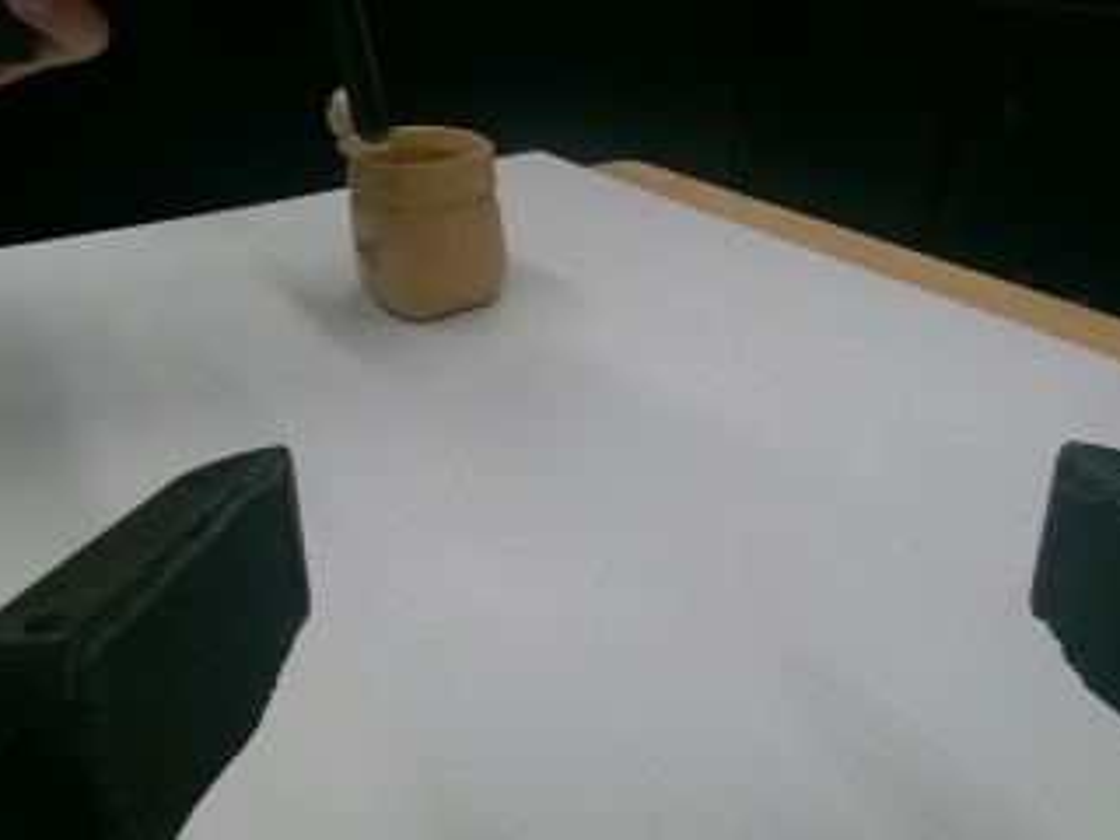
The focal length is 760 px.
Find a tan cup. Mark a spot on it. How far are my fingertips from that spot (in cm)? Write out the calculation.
Where the fingertips would meet: pixel (657, 464), depth ≈ 11.2 cm
Tan cup: pixel (425, 211), depth ≈ 35.2 cm
Forward = object depth - fingertip depth = 35.2 - 11.2 = 24.0 cm
Right of the fingertips ≈ -8.8 cm
Down from the fingertips ≈ -10.3 cm
Distance = sqrt(forward^2 + right^2 + down^2) = sqrt(24.0^2 + (-8.8)^2 + (-10.3)^2) = 27.6 cm
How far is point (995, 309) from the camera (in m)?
0.441
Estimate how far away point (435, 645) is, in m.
0.211
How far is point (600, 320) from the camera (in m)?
0.386
